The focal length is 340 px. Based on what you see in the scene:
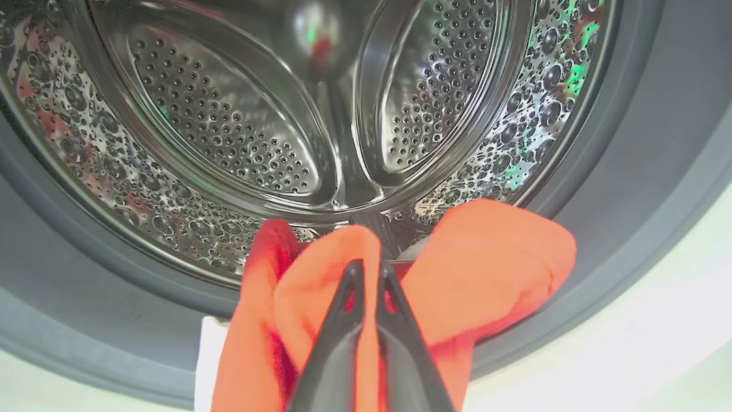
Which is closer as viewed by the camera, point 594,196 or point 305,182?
point 594,196

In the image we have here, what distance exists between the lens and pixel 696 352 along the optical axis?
16.4 cm

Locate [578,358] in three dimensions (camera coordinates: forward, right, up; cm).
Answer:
(18.1, 11.7, -8.4)

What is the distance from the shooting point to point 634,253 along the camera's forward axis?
0.445ft

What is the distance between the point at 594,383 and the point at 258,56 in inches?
16.71

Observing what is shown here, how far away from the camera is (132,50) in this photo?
343 millimetres

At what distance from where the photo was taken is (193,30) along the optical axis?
14.36 inches

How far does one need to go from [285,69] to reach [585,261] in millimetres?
365

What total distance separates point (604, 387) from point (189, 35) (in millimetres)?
475

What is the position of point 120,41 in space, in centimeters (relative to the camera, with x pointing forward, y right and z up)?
(33.3, -24.9, 16.8)

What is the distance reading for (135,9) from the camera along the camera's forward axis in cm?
33.3

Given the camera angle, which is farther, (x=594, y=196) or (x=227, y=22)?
(x=227, y=22)

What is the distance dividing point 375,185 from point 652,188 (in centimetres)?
34.1

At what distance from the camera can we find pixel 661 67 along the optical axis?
0.117 metres

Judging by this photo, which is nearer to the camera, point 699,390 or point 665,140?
point 665,140

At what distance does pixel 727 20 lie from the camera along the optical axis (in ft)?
0.313

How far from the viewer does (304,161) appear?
1.452ft
